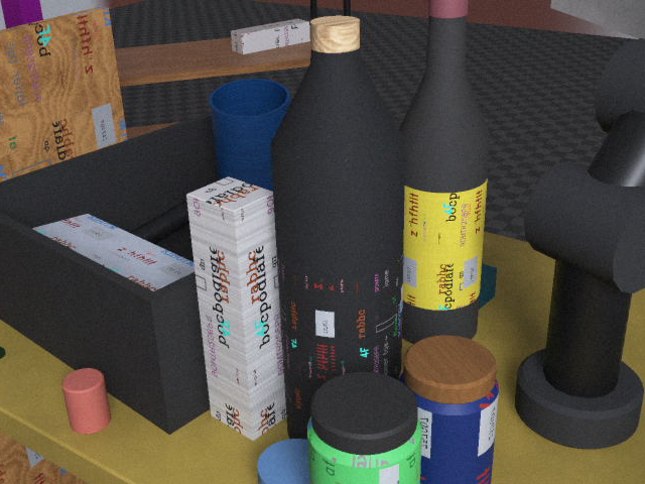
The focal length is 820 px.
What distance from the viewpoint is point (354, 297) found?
538mm

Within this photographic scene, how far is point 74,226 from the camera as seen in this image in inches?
31.68

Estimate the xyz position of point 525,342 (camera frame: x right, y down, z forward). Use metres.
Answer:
(0.181, 0.089, 0.737)

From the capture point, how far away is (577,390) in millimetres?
608

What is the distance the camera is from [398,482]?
478 mm

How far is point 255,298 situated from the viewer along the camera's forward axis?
22.86 inches

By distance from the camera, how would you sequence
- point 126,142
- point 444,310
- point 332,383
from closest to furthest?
1. point 332,383
2. point 444,310
3. point 126,142

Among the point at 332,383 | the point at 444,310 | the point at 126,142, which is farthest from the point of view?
the point at 126,142

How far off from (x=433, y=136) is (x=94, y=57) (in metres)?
0.686

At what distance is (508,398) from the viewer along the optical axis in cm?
66.6

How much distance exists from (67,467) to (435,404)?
0.309m

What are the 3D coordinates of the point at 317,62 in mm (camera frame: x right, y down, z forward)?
(-3, -110, 501)

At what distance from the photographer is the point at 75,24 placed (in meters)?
1.125

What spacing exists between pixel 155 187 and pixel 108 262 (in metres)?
0.216

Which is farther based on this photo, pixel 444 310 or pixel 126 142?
pixel 126 142

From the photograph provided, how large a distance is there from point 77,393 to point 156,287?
0.366 ft

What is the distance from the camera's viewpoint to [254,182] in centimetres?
87.0

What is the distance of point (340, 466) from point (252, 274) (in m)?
0.157

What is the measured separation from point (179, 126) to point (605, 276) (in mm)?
542

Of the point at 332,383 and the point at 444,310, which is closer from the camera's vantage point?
the point at 332,383

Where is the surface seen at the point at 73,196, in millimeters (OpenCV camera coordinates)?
(-260, -48, 849)

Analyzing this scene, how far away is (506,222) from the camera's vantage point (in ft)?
8.747

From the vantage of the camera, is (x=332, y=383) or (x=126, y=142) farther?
(x=126, y=142)
